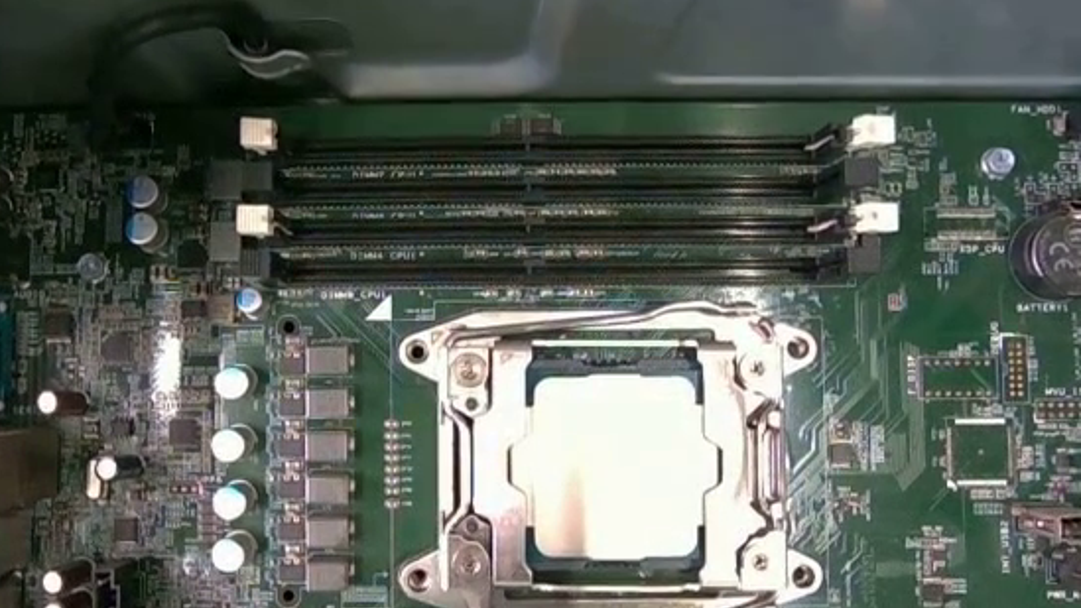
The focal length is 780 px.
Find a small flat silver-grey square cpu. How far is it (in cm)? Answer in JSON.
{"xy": [617, 465], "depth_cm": 18.4}
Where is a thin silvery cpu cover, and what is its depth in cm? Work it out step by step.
Pixel: (479, 461)
Endpoints: (439, 468), (785, 459)
Apparent size = √((785 - 439)² + (468 - 459)²) = 346 px
Real size ≈ 8.3 cm
Depth = focal length · real size / apparent size = 780 · 8.3 / 346 = 18.7 cm
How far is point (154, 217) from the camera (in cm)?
18.8
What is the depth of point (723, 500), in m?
0.18
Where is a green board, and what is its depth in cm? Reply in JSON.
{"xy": [946, 538], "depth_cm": 19.0}
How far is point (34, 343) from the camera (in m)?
0.20
